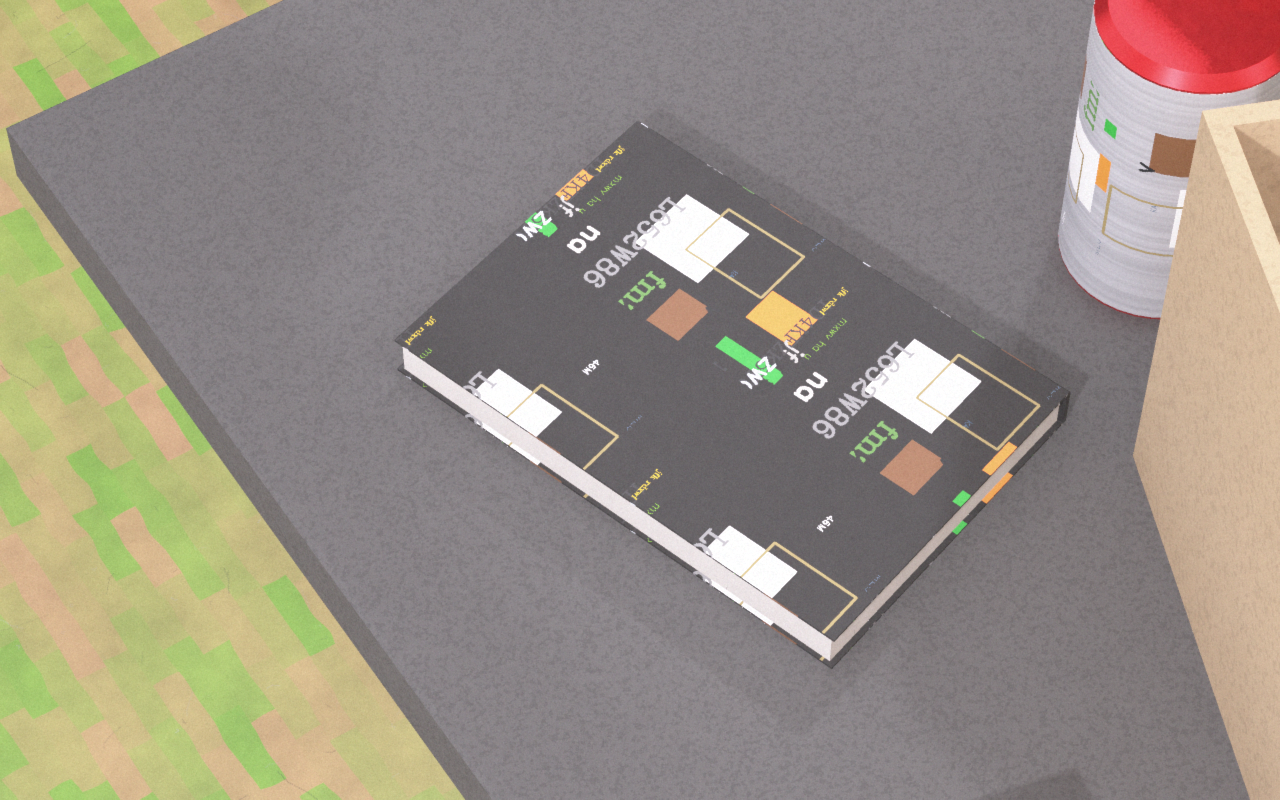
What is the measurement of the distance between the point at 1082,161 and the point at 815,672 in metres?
0.19

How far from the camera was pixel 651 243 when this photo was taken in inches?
44.86

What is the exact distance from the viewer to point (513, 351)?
1.11 meters

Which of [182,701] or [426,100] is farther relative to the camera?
[182,701]

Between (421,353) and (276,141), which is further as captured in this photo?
(276,141)

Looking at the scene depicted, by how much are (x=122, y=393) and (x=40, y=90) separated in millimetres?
282

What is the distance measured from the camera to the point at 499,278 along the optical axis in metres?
1.13

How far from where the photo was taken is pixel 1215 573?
1.03m

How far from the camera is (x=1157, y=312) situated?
1.13 metres

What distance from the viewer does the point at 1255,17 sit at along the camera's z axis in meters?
1.06

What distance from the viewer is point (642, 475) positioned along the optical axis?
108.2 cm

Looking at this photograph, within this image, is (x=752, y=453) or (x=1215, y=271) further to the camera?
(x=752, y=453)

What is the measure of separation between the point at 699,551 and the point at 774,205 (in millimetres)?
156

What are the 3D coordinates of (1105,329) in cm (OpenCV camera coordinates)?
(15.7, -2.4, 113.9)

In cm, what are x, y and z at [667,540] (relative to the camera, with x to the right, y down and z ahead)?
(0.9, 4.5, 108.0)

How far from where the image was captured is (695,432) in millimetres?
1092

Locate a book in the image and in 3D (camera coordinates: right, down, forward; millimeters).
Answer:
[734,389], at (31, -3, 1103)

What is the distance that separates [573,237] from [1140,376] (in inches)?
7.71
